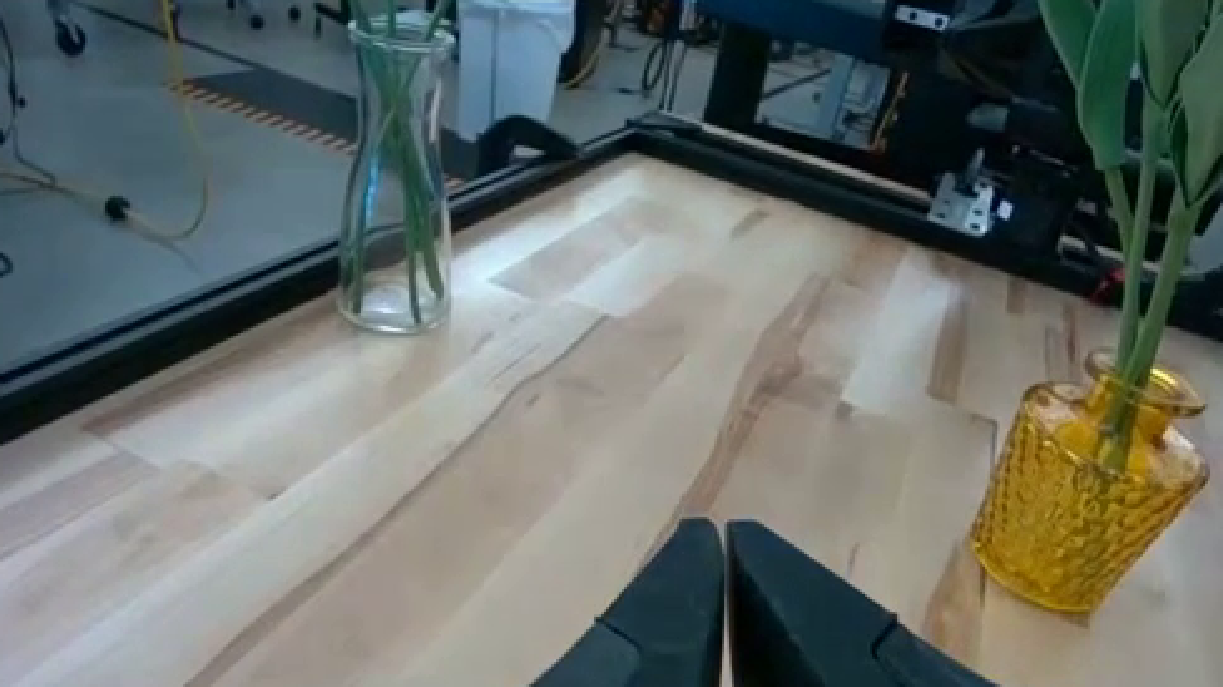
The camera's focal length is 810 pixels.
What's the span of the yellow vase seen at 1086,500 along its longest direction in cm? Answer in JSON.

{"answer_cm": 9.3}

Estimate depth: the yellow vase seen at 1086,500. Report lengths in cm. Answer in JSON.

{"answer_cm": 30.9}

